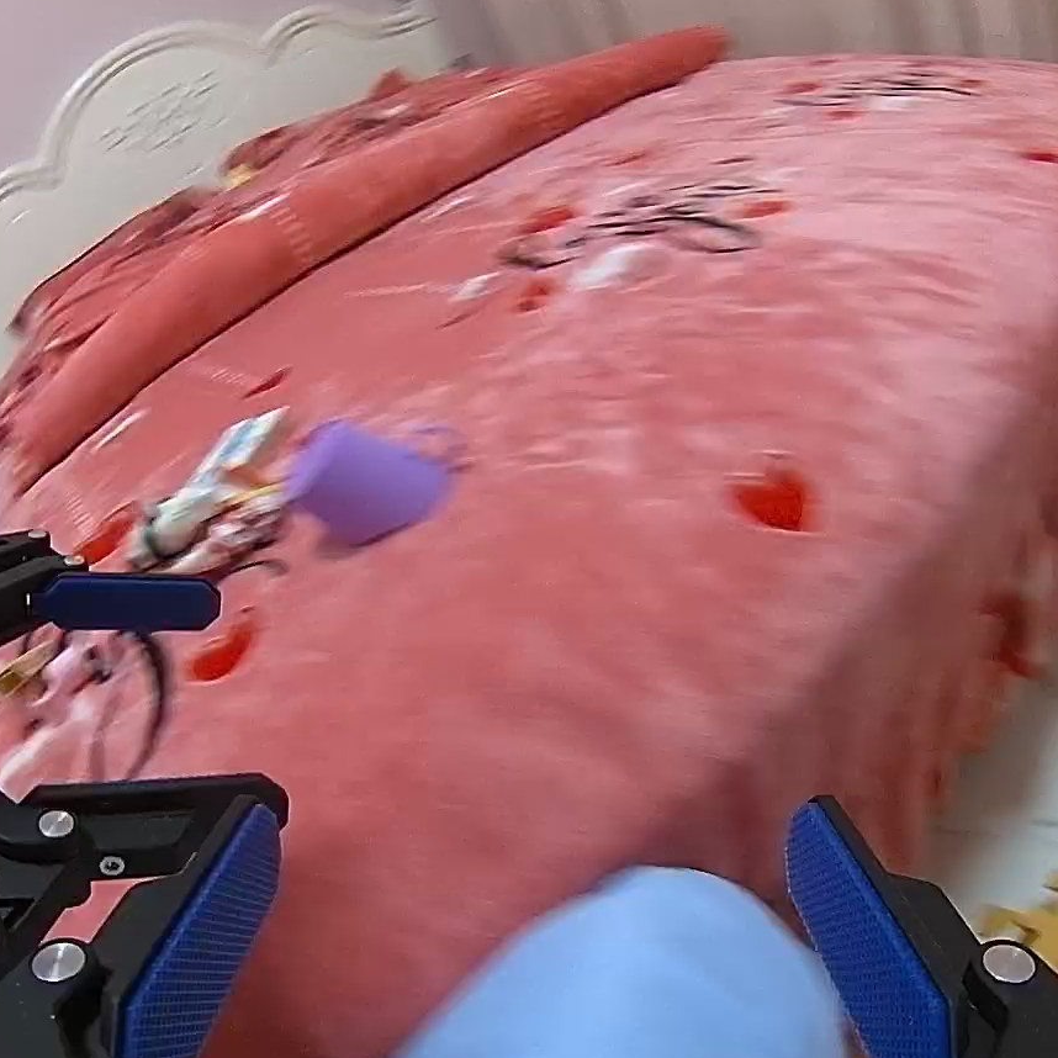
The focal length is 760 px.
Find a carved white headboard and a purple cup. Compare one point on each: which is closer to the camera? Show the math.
Carved white headboard: at (146, 125), depth ≈ 164.4 cm
Purple cup: at (358, 481), depth ≈ 39.2 cm
Depths: 39.2 < 164.4
Answer: purple cup
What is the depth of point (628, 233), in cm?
65.1
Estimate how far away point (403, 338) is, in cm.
64.8
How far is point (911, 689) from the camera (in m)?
0.400
